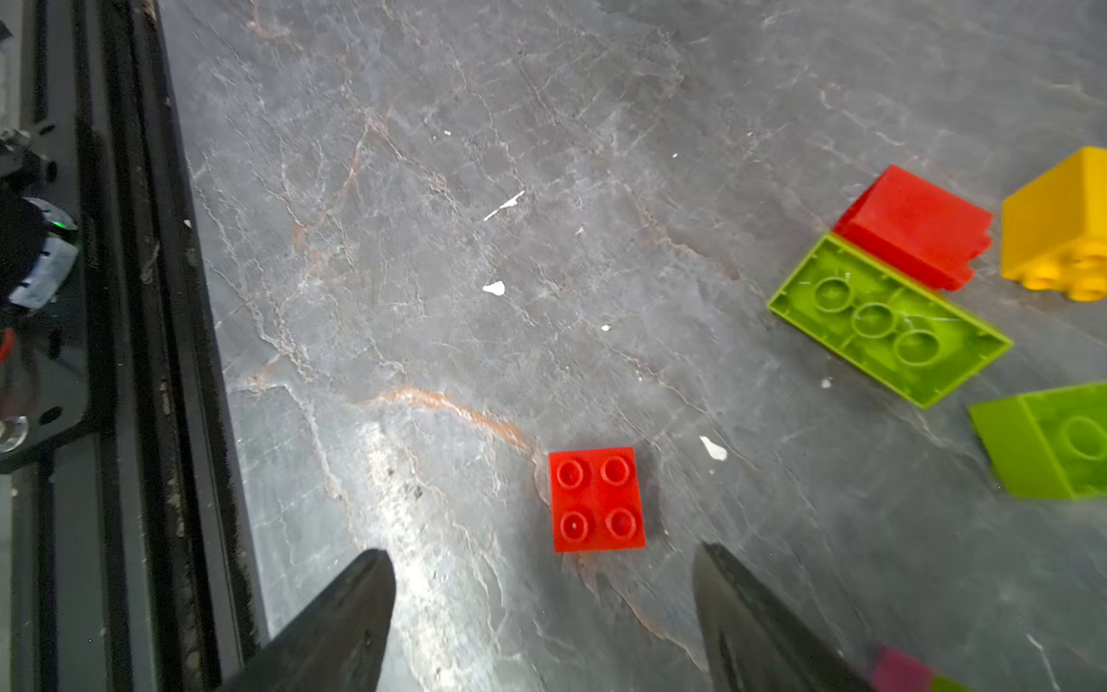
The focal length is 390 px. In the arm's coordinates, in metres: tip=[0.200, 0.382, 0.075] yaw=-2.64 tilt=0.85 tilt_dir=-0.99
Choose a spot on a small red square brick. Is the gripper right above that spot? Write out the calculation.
Small red square brick: pixel (597, 498)
Where the gripper would land: (554, 549)
Offset right in the picture: about 0.014 m
Offset up in the picture: about 0.016 m
Picture right, in the arm's axes = (cos(yaw), sin(yaw)) = (cos(-2.64), sin(-2.64)) = (-0.877, -0.481)
Picture up, in the arm's axes = (-sin(yaw), cos(yaw)) = (0.481, -0.877)
Move = offset right * picture right + offset up * picture up = 0.014 * (-0.877, -0.481) + 0.016 * (0.481, -0.877) = (-0.005, -0.021) m
Goal = tip + move = (0.200, 0.382) + (-0.005, -0.021) = (0.195, 0.361) m
Length of the move = sqrt((-0.005)^2 + (-0.021)^2) = 0.022 m
Lined up (within 0.02 m)? 0.022 >= 0.02, so no
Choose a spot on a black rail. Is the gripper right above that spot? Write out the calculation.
Black rail: pixel (120, 360)
Where the gripper would land: (554, 549)
Offset right in the picture: about -0.216 m
Offset up in the picture: about 0.074 m
Picture right, in the arm's axes = (cos(yaw), sin(yaw)) = (cos(-2.64), sin(-2.64)) = (-0.877, -0.481)
Picture up, in the arm's axes = (-sin(yaw), cos(yaw)) = (0.481, -0.877)
Move = offset right * picture right + offset up * picture up = -0.216 * (-0.877, -0.481) + 0.074 * (0.481, -0.877) = (0.225, 0.039) m
Goal = tip + move = (0.200, 0.382) + (0.225, 0.039) = (0.425, 0.421) m
Length of the move = sqrt(0.225^2 + 0.039^2) = 0.228 m
Lined up (within 0.02 m)? 0.228 >= 0.02, so no
